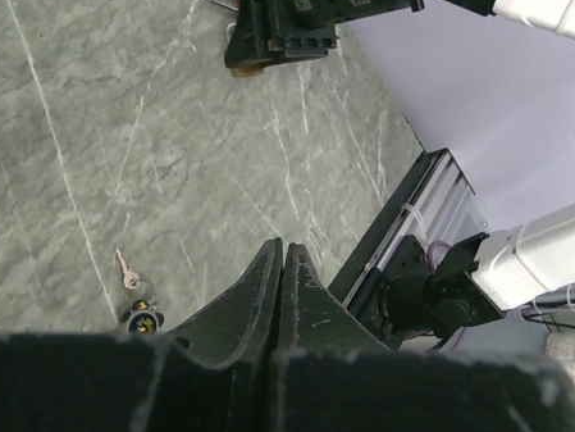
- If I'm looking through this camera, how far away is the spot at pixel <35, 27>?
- 0.392 meters
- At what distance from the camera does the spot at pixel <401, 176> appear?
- 0.678 meters
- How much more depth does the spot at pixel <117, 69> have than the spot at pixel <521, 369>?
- 0.397 meters
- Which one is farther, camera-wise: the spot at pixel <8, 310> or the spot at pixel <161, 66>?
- the spot at pixel <161, 66>
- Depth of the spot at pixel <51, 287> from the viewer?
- 0.364 meters
